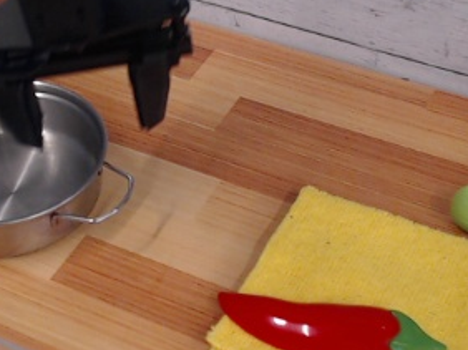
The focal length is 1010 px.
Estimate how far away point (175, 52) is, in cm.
43.3
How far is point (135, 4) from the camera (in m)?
0.42
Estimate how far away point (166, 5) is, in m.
0.41
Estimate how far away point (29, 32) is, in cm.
40.2
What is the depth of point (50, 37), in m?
0.40
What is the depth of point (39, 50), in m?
0.43
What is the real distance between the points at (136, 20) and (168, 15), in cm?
1.3
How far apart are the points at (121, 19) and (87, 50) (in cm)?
2.5
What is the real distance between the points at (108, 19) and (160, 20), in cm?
2.1
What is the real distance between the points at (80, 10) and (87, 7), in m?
0.003
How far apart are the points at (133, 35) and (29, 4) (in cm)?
5.7
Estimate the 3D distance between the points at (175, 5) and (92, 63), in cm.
4.5
